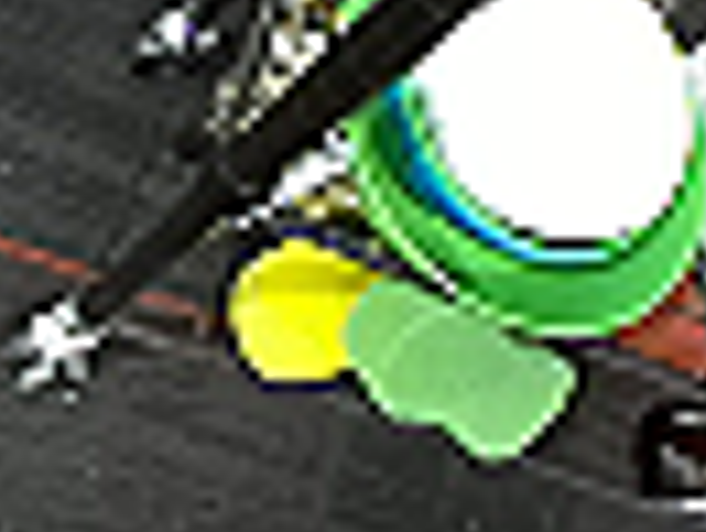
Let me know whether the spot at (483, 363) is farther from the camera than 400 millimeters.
Yep
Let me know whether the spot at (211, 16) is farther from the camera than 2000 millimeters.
Nope
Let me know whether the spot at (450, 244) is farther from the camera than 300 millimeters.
Yep
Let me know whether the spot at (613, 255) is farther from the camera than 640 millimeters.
Nope
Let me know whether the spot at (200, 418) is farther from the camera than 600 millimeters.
Yep
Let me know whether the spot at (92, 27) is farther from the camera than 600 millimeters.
Yep
